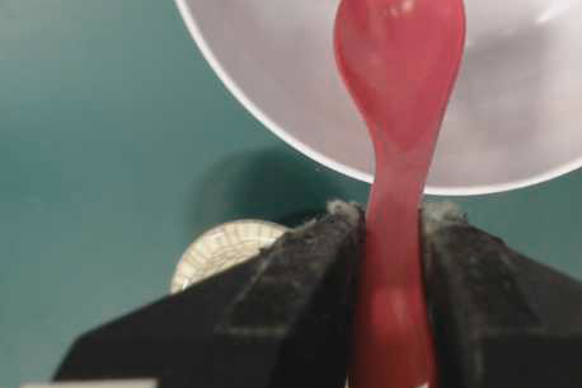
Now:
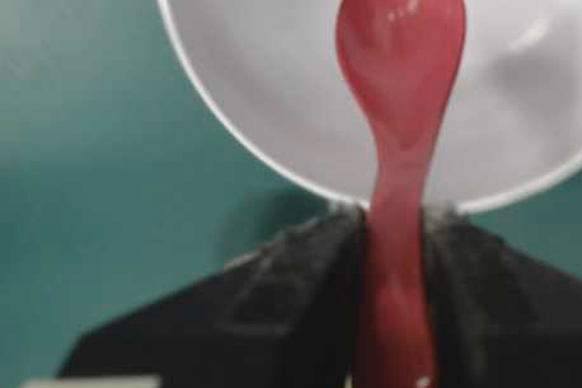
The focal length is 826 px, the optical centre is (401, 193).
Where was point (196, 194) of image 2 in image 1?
[168, 147]
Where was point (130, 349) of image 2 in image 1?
on the gripper
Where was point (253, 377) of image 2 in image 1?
on the gripper
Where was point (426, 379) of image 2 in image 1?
moved
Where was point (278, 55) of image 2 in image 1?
[278, 7]
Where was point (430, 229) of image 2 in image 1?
on the gripper
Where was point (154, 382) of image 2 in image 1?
on the gripper
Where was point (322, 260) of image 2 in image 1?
on the gripper
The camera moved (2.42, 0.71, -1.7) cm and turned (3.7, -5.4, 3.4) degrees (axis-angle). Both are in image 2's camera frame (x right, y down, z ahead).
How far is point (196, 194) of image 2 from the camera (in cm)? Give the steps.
Same point in image 1: (168, 147)
Lens distortion: small
Corrected for the turn = (168, 147) rotated by (-3.7, 5.4, -3.4) degrees = (250, 212)
Parallax in x = 250 − 196 = 54 px
Pixels from centre = 250 − 401 = -151 px
Depth = (focal length × move right − pixels from centre × move ahead) ÷ parallax = (826 × 2.42 − (-151) × (-1.7)) ÷ 54 = (1998.92 − 256.7) ÷ 54 = 1742.22 ÷ 54 = 32.3 cm
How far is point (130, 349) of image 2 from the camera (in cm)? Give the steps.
Same point in image 1: it moves with the camera, so can't triangulate
Depth by eye ≈ 8.3 cm
